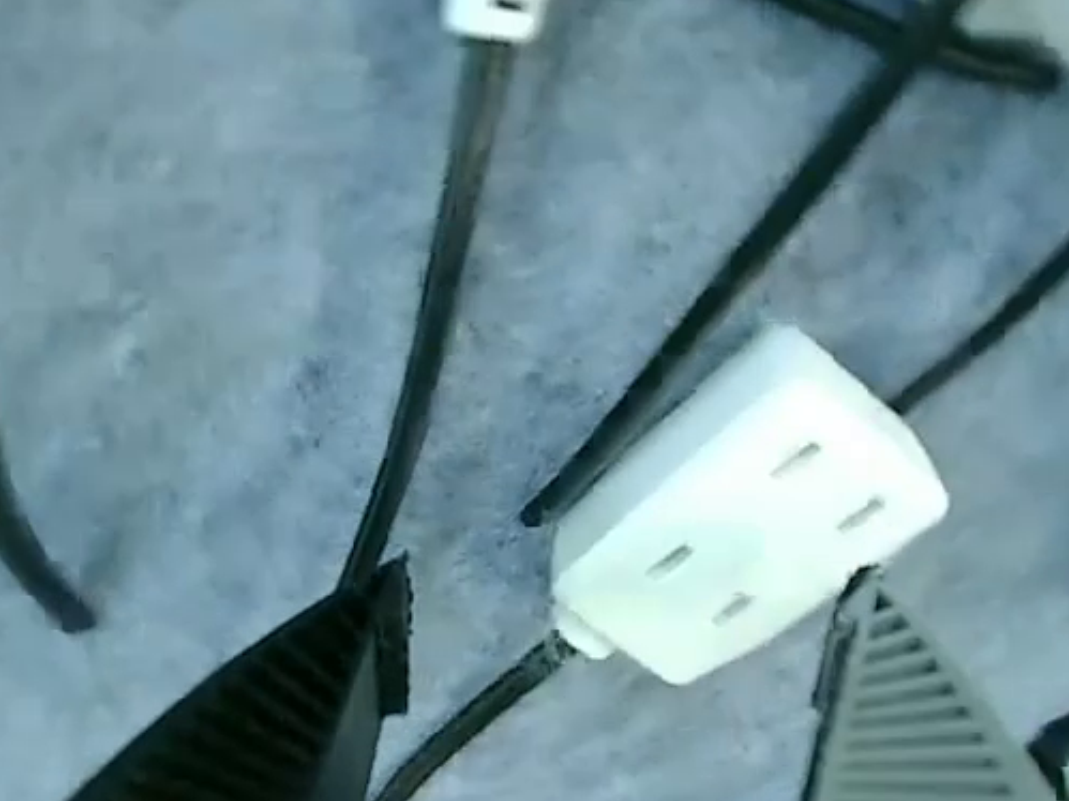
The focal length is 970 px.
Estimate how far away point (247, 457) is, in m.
0.144
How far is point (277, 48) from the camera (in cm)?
11.6
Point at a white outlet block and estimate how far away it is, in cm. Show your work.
Pixel: (748, 504)
Edges: (649, 433), (808, 613)
Size in pixels = sqrt((808 - 649)^2 + (613 - 433)^2) = 240 px
True size ≈ 3.7 cm
Depth = focal length * true size / size in pixels = 970 * 3.7 / 240 = 15.0 cm
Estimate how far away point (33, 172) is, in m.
0.120
